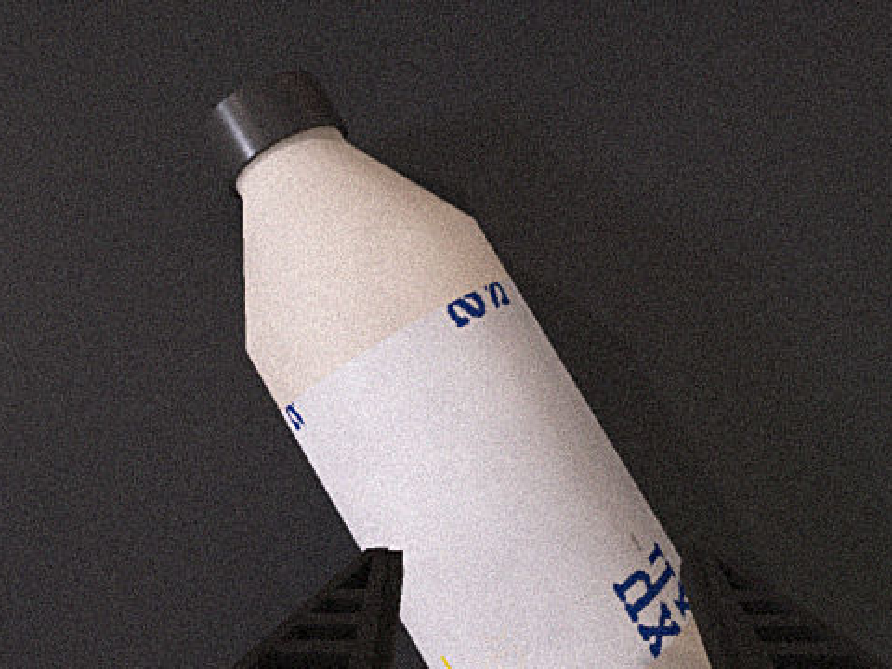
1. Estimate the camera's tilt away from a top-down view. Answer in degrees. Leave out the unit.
12
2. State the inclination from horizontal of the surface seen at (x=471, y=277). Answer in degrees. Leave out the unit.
34
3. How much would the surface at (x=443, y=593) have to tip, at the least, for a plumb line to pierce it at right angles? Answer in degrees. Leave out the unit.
43
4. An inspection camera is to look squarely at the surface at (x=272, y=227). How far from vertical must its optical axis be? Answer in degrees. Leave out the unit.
45
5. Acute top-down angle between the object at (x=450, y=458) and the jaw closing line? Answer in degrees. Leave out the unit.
58
